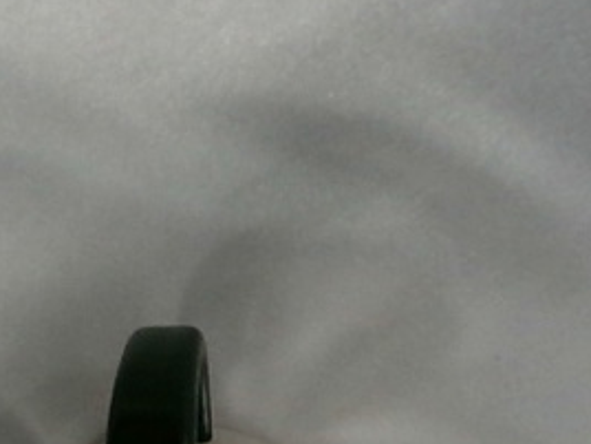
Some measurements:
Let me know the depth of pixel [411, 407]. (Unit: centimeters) 21.2 centimeters
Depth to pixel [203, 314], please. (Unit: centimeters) 20.3 centimeters
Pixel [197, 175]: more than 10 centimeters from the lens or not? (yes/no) yes
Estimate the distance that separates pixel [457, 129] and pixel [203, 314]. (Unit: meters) 0.072 meters
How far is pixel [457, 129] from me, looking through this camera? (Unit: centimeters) 19.1 centimeters
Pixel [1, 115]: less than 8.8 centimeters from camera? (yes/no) no
